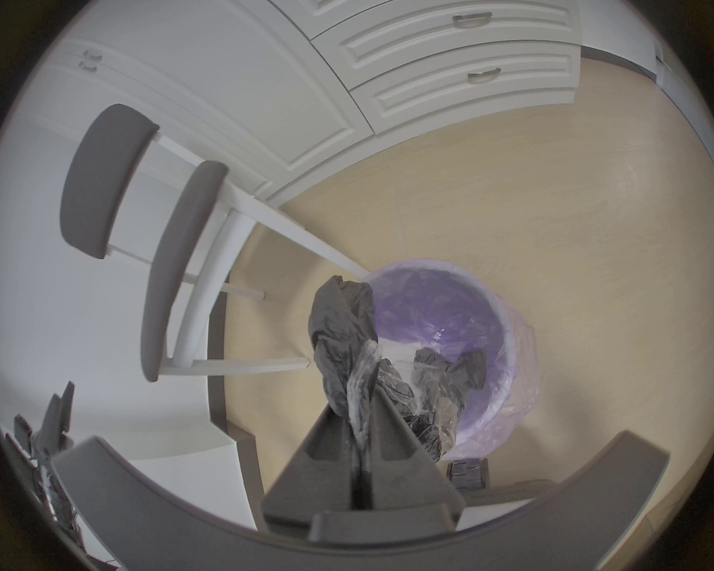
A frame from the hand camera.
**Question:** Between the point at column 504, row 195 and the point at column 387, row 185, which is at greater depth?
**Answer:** point at column 387, row 185

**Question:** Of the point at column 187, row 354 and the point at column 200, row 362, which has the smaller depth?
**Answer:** point at column 187, row 354

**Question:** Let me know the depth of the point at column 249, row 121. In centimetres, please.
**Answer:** 44.3

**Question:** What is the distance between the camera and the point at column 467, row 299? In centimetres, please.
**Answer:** 21.7

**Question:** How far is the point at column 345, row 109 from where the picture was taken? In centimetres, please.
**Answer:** 46.1

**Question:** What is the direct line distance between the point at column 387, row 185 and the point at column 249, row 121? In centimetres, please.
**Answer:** 50.4

